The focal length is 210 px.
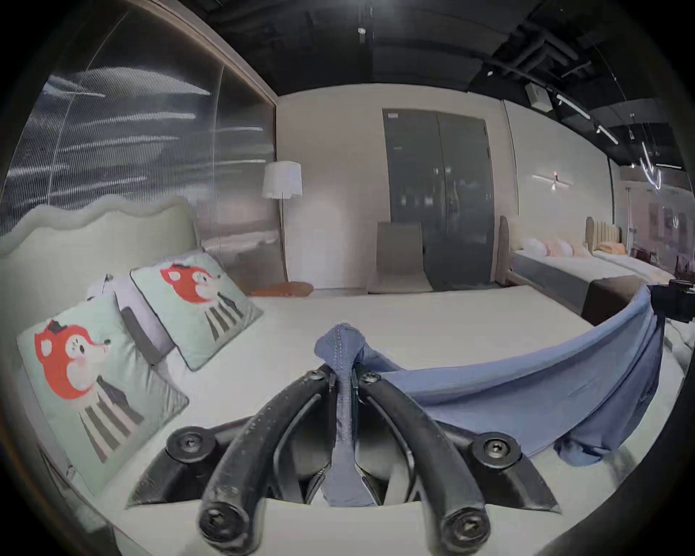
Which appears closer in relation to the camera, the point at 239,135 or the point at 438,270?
the point at 239,135

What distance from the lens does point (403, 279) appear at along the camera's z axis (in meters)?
1.471

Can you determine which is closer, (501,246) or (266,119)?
(266,119)

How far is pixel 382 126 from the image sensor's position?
2.053 m

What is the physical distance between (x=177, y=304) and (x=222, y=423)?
41.3cm

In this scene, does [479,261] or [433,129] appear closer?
[433,129]

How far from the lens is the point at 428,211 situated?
230.9 cm

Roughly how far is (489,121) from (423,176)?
1.442 meters

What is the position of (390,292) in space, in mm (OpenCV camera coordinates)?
(261, 90, 1270)

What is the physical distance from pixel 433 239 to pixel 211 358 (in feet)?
8.194

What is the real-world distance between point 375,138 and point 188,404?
9.047ft

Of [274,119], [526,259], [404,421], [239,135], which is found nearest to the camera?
[404,421]

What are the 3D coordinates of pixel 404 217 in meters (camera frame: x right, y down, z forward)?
(0.669, -0.726, 2.346)

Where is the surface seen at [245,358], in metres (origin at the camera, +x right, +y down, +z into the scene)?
(-0.315, 0.247, 0.553)

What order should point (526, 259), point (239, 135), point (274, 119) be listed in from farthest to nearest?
point (274, 119) > point (526, 259) > point (239, 135)

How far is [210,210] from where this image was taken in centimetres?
121.6

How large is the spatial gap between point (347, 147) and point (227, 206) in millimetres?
1560

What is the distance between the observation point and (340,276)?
255.4 cm

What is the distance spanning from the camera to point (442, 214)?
2.304 metres

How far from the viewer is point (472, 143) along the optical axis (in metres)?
1.987

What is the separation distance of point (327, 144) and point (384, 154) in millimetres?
698

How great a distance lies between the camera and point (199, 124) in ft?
3.074

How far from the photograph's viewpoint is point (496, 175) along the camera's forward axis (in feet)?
6.779
